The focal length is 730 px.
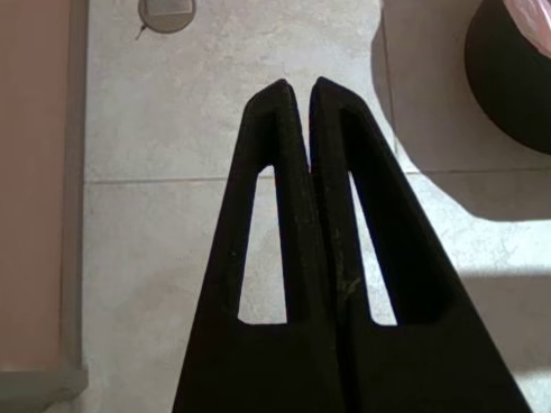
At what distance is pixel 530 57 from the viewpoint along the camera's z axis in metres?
0.584

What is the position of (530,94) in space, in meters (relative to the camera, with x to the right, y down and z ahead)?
(0.217, -0.096, 0.629)

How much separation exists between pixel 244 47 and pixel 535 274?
13.74 inches

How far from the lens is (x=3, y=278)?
0.465 meters

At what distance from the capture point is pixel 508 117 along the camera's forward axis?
683 millimetres

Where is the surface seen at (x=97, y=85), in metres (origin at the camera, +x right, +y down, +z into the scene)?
(-0.176, -0.119, 0.703)

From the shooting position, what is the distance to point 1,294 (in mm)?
460

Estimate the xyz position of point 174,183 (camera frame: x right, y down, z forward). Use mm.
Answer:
(-97, -22, 688)

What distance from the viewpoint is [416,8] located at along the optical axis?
2.434 ft

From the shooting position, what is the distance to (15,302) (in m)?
0.483

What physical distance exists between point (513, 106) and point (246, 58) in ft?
0.841

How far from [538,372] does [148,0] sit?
0.510 metres

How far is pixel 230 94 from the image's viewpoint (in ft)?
2.338

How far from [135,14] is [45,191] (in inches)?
9.92

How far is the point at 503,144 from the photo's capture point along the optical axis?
0.711m

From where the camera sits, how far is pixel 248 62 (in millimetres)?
720
